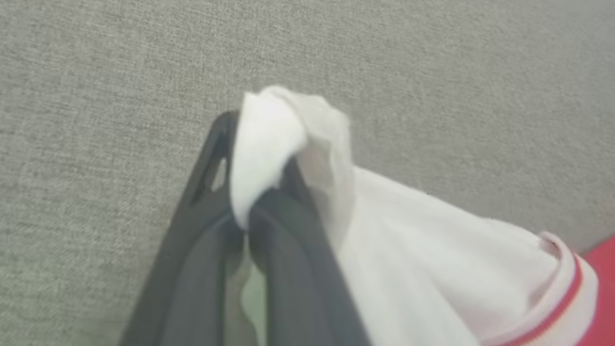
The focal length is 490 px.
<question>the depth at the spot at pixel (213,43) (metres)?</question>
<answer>I'd estimate 0.195 m.</answer>
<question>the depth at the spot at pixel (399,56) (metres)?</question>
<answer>I'd estimate 0.240 m.</answer>
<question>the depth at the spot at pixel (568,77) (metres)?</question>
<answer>I'd estimate 0.300 m.</answer>
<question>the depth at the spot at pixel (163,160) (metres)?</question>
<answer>I'd estimate 0.159 m.</answer>
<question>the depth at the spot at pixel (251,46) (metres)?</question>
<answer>I'd estimate 0.203 m.</answer>
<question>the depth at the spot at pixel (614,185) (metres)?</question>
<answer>I'd estimate 0.257 m.</answer>
